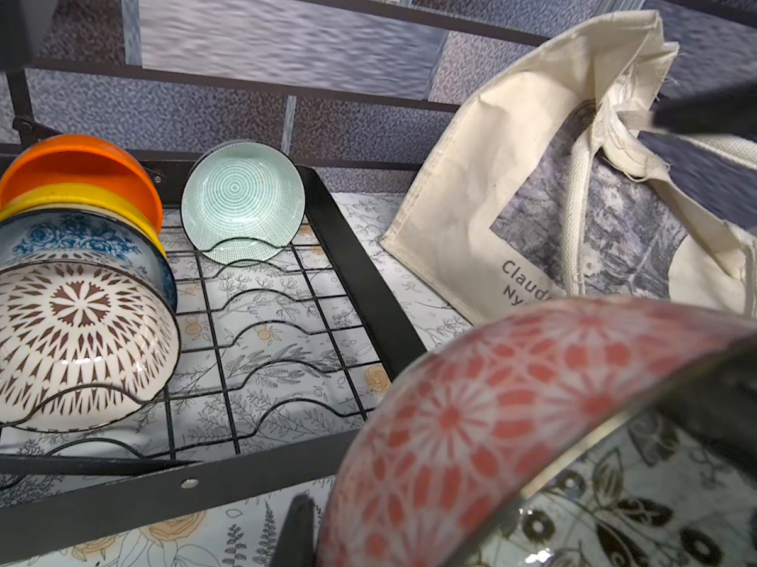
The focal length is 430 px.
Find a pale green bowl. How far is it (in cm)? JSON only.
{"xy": [243, 193], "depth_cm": 38.4}
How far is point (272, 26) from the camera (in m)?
0.446
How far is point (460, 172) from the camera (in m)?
0.405
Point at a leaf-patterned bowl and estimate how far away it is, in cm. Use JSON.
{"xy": [59, 335], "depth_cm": 26.7}
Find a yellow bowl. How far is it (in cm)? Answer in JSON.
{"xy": [84, 197], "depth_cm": 24.7}
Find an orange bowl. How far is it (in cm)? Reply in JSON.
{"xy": [67, 157], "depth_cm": 28.7}
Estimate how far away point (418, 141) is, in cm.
59.3
